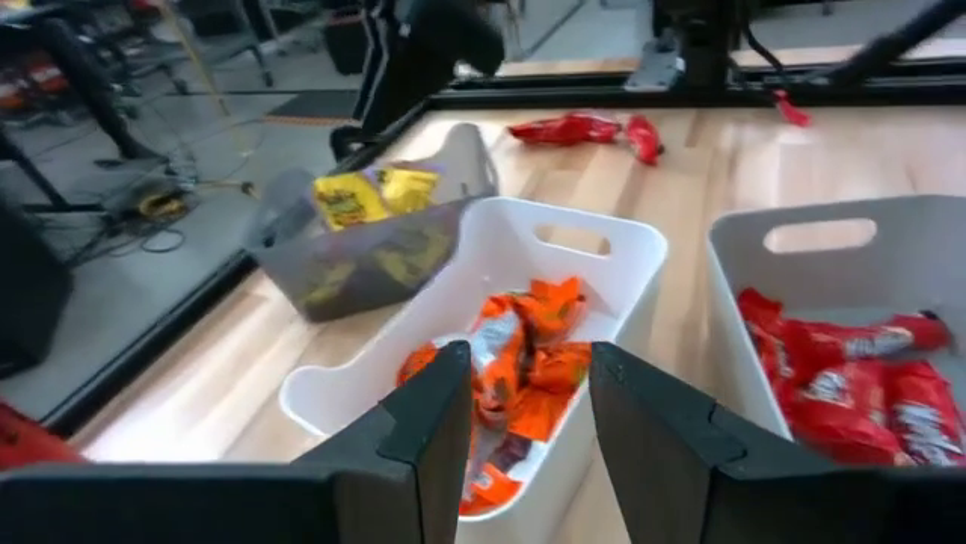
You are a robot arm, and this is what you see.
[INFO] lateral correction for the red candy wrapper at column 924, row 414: Right.
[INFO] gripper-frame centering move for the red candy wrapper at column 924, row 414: 197 millimeters to the right and 84 millimeters down.
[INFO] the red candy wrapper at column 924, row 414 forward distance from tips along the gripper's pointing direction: 97 millimeters.
